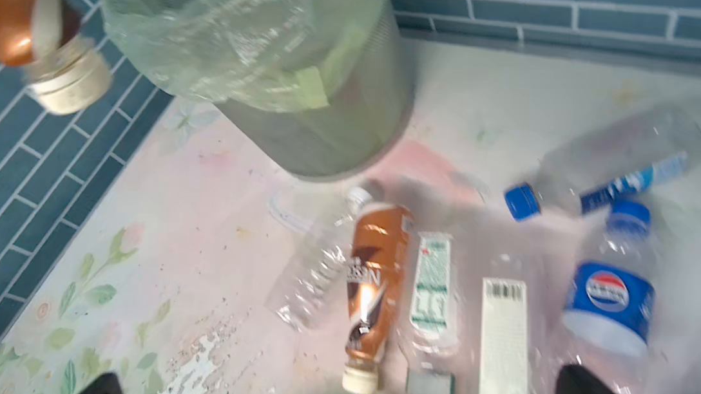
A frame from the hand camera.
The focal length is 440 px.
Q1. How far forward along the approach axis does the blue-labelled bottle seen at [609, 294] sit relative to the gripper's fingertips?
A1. Roughly 0.184 meters ahead of the tips.

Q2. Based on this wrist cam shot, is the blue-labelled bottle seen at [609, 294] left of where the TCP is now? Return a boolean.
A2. False

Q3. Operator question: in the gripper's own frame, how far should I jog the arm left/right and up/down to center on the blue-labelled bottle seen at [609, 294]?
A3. You'd move 0.212 meters right and 0.158 meters down.

